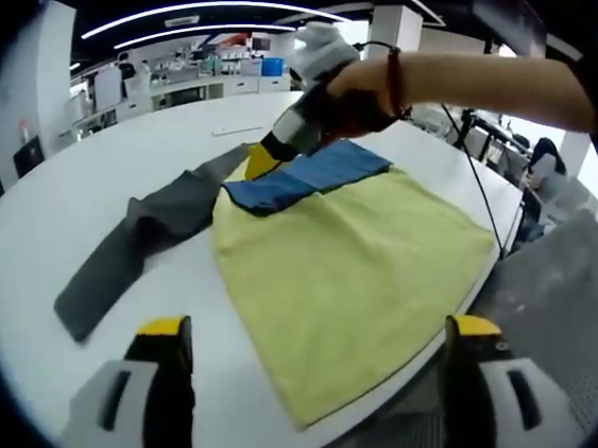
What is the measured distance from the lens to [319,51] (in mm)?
174

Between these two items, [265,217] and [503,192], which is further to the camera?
[503,192]

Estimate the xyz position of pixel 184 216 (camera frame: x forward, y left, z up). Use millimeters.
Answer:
(257, 145, 10)

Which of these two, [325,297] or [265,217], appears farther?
[265,217]

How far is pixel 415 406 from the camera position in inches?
4.40

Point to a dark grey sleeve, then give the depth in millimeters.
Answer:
[126,251], 208 millimeters

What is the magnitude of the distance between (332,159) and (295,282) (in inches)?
10.58

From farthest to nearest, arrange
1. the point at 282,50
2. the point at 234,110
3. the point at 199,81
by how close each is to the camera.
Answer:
the point at 282,50
the point at 199,81
the point at 234,110

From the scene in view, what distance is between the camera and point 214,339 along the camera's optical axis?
155mm

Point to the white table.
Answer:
(30,220)

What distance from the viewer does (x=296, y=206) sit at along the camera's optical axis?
28.6 cm

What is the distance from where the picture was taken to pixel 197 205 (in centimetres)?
27.6

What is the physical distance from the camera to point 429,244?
24.9 cm

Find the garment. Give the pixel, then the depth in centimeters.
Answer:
(339,261), 22.4 centimeters

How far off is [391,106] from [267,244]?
0.613ft

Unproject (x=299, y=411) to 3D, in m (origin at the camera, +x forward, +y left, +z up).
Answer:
(0.116, 0.003, -0.130)

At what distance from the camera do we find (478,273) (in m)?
0.21

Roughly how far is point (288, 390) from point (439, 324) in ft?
0.48

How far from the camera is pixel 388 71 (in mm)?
155

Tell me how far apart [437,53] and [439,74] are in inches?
1.00
